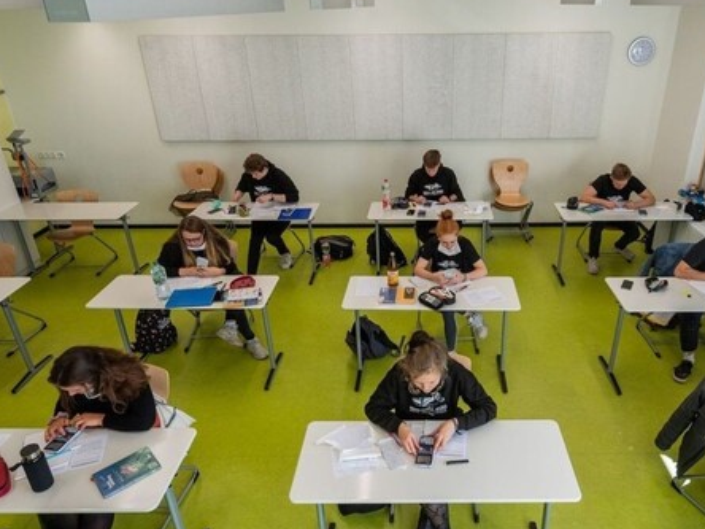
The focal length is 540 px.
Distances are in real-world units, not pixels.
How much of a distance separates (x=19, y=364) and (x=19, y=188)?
2.81 metres

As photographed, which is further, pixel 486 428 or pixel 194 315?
pixel 194 315

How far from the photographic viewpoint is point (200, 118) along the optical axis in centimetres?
743

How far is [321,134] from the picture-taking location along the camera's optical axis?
7288 mm

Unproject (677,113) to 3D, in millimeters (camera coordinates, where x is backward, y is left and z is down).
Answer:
(-6087, -4046, -1888)

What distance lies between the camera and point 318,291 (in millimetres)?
6312

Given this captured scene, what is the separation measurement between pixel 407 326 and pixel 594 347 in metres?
1.87

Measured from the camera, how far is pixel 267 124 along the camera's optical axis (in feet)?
24.1

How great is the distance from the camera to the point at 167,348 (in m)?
5.51

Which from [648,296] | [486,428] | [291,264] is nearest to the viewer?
[486,428]

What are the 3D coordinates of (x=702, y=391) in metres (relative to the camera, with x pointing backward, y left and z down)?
(-3.09, -2.21, 0.81)

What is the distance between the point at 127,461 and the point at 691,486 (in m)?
3.51

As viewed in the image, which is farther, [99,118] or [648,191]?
[99,118]

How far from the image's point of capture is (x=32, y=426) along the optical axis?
4716mm

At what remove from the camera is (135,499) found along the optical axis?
9.19 ft

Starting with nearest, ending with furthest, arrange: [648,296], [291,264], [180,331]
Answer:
[648,296]
[180,331]
[291,264]

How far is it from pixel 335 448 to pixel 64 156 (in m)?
6.69

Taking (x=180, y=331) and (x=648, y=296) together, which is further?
(x=180, y=331)

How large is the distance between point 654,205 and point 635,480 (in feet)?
11.8

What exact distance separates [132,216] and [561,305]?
238 inches

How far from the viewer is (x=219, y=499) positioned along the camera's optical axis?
3791 millimetres

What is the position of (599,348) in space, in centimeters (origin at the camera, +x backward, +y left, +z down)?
(-484, -237, 81)

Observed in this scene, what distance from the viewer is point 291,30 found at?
269 inches
